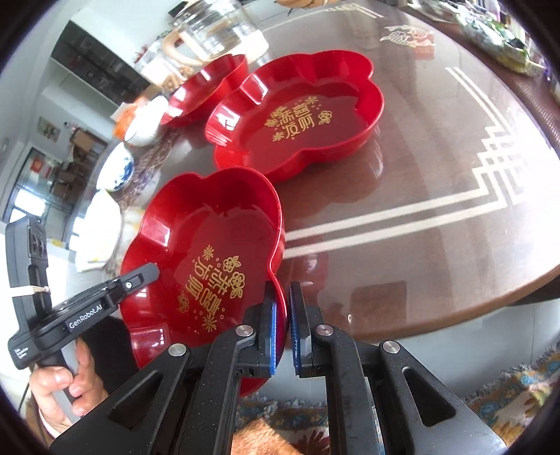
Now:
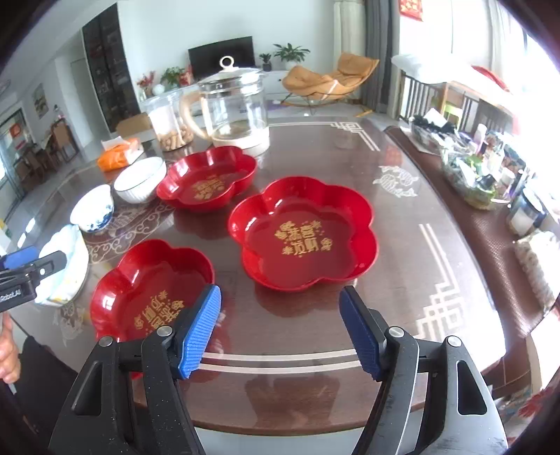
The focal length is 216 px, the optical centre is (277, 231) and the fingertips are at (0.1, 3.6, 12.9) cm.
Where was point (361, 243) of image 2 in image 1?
[365, 102]
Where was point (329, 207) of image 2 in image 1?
[326, 78]
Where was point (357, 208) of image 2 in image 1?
[354, 66]
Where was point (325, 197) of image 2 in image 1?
[316, 68]
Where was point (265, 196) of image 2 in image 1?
[245, 88]
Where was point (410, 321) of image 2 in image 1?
[464, 169]
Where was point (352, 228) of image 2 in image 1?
[356, 90]
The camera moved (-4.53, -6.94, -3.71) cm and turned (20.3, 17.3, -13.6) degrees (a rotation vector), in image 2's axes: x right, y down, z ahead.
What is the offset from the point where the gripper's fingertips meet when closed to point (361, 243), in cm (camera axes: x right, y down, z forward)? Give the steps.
In image 1: (365, 102)
Lens distortion: too large to triangulate
Depth by eye: about 25.0 cm
Right of the camera: about 10.2 cm
Down from the camera: about 1.4 cm
Offset = (right, down, depth) - fingertips = (10.2, 1.4, 25.0) - (0.1, 3.6, 12.9) = (10.1, -2.2, 12.1) cm
If I closed now, would that point be between the fingertips? no
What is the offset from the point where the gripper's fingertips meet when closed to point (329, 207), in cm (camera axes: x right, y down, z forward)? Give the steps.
In image 1: (326, 78)
Lens distortion: too large to triangulate
Depth by eye: about 30.5 cm
Right of the camera: about 7.6 cm
Down from the camera: about -3.5 cm
Offset = (right, down, depth) - fingertips = (7.6, -3.5, 30.5) - (0.1, 3.6, 12.9) = (7.5, -7.1, 17.6) cm
If I closed now, would that point be between the fingertips? no
